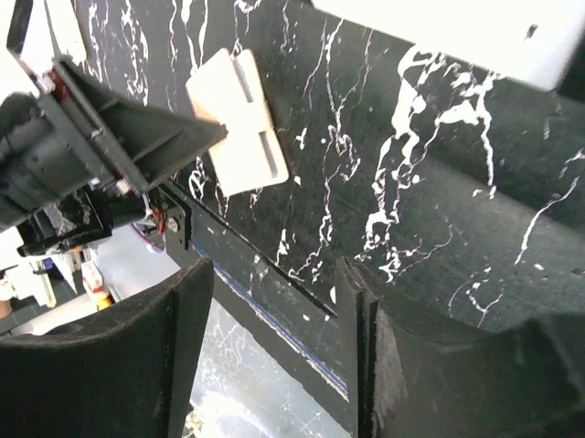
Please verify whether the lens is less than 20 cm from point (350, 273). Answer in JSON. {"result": true}
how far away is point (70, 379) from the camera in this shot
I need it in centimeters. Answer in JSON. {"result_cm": 5.1}
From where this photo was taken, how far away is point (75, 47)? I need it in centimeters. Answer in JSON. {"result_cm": 47.3}
